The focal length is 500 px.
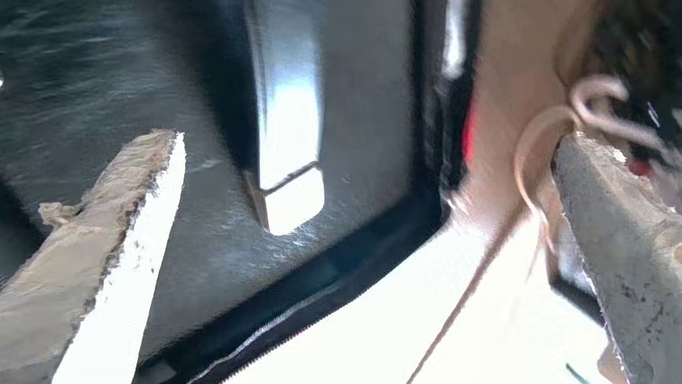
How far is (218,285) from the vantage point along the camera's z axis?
1.344 feet

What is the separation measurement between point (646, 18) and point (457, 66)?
42.7cm

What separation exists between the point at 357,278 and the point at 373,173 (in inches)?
4.31

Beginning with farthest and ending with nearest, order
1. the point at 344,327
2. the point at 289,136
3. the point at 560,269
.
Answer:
the point at 560,269 > the point at 344,327 > the point at 289,136

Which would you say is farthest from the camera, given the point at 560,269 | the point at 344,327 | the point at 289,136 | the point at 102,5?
the point at 560,269

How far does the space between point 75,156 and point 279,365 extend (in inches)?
12.63

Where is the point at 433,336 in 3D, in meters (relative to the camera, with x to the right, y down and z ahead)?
(0.139, 0.215, 0.754)

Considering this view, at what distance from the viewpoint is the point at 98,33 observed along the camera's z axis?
10.51 inches

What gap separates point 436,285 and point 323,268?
268mm

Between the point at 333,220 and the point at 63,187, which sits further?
the point at 333,220

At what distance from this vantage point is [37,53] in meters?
0.252

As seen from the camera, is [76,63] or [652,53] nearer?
[76,63]

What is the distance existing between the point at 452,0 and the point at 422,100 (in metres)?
0.090

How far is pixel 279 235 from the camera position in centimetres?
42.7

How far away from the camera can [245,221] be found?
0.397m

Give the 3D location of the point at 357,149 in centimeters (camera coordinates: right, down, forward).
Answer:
(1.4, -3.7, 44.0)

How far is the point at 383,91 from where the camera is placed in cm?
42.4

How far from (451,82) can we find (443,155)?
0.077 meters

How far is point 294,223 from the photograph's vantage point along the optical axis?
42.8 centimetres

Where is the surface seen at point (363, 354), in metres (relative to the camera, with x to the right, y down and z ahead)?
(0.029, 0.206, 0.638)

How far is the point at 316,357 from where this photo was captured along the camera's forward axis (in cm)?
56.3

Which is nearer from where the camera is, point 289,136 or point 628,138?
point 289,136

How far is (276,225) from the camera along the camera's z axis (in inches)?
16.33
